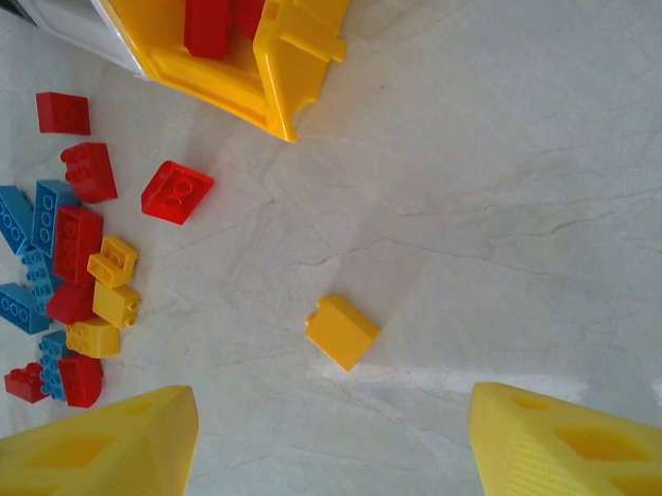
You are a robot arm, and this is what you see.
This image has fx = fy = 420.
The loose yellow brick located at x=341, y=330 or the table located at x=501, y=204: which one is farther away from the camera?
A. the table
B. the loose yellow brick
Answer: B
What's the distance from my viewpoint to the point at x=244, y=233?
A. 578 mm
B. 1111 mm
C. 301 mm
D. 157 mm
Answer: C
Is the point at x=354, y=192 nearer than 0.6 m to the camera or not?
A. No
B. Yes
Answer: B
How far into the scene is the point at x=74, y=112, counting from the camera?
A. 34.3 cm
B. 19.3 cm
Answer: A
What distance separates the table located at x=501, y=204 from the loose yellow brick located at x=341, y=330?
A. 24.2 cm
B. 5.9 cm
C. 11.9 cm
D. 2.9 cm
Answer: C
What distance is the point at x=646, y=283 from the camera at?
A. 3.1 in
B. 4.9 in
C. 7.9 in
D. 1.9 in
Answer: C
